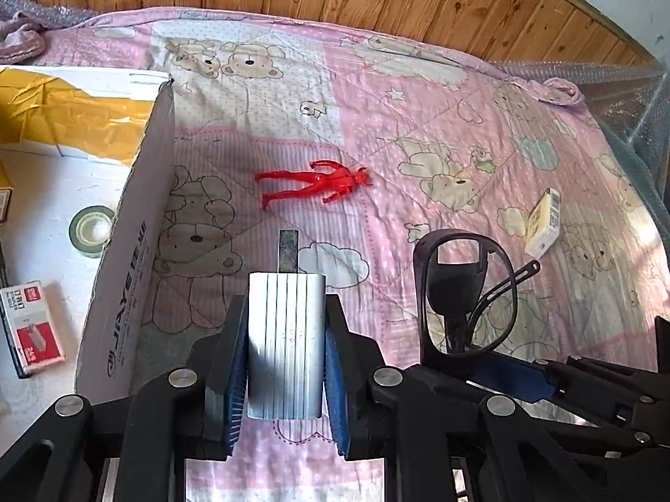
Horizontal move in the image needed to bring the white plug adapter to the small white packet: right.
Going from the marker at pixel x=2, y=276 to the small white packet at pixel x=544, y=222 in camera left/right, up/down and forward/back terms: 551mm right, 43mm up and 111mm forward.
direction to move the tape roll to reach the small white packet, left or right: right
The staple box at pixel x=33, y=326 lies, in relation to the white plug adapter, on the left side of it in the image.
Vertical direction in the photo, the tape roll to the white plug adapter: down.
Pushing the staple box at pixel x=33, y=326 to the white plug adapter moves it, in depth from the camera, closer
